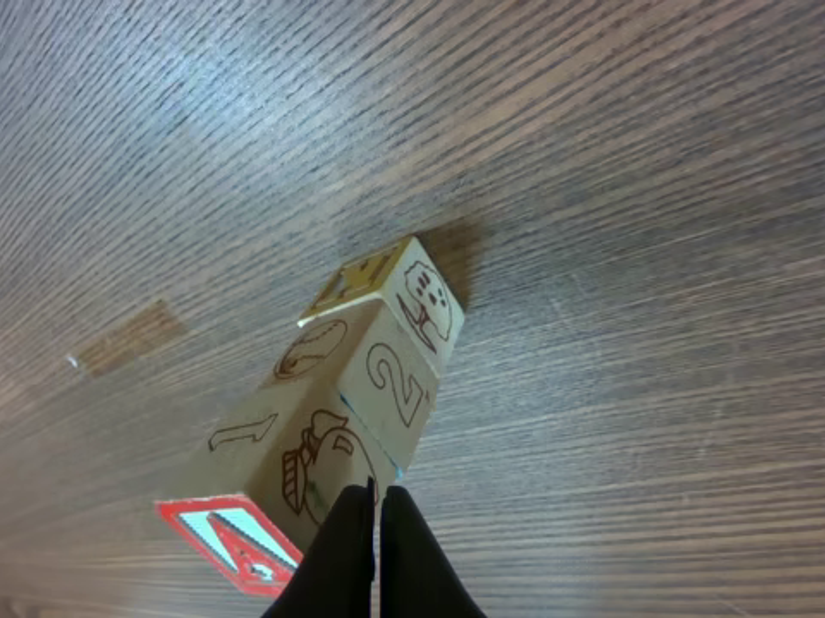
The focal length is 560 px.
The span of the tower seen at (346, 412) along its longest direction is 9.2 centimetres.
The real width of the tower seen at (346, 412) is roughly 3.7 centimetres.
